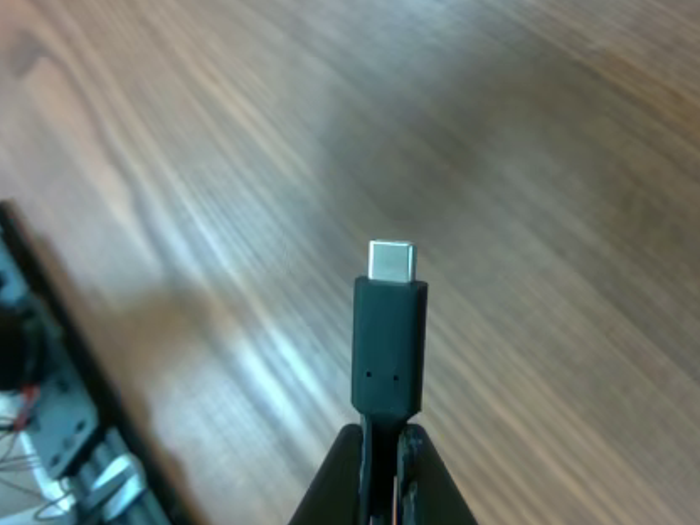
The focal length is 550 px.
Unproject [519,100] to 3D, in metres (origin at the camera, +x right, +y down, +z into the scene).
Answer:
(0.087, -0.083, 0.271)

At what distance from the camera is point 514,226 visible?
26.8 centimetres

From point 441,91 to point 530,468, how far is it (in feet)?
0.648

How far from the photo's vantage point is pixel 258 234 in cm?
34.8

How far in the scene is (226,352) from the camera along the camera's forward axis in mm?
354

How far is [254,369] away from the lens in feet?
1.119

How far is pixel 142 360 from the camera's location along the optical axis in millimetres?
392

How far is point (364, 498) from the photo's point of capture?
0.236ft

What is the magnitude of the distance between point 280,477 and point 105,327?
0.183 m

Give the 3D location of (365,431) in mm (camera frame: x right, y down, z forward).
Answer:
(3, 27, 88)

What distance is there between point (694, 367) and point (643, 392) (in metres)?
0.023

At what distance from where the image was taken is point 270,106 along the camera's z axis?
0.352 m

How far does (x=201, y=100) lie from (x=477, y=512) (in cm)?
31.1

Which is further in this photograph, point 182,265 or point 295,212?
point 182,265

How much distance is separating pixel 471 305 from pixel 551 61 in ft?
0.423

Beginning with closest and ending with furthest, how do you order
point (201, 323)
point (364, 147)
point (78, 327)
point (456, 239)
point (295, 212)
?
point (456, 239)
point (364, 147)
point (295, 212)
point (201, 323)
point (78, 327)

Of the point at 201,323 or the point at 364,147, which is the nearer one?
the point at 364,147

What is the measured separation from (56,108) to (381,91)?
308 millimetres

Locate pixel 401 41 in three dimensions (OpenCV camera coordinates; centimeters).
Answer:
(3.0, -12.7, 30.8)

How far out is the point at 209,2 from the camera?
389 mm

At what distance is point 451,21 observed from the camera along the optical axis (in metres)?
0.294

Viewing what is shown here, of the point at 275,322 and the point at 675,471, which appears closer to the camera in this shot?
the point at 675,471

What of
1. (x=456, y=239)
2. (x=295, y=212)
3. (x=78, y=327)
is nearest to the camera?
(x=456, y=239)
